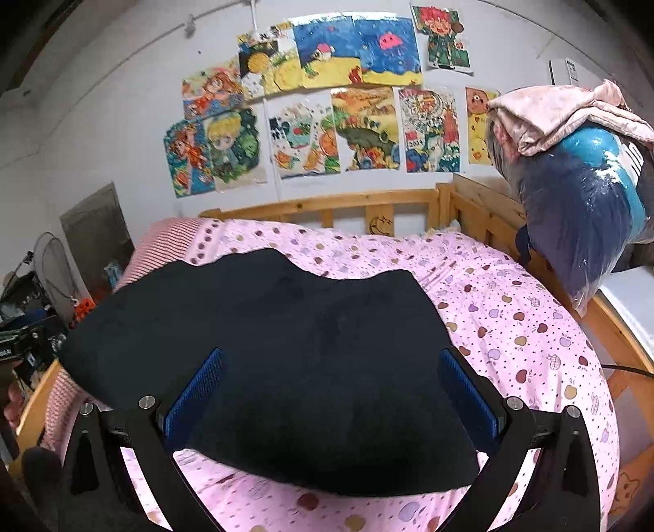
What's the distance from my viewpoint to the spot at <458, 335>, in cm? 32.4 cm
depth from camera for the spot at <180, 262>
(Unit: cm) 42.2 cm
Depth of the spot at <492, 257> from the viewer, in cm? 44.4 cm
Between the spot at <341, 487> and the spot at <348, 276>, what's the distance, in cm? 39.1 cm
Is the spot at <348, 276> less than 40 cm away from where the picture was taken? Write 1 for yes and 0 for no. 0
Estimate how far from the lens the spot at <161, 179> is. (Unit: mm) 1007 mm
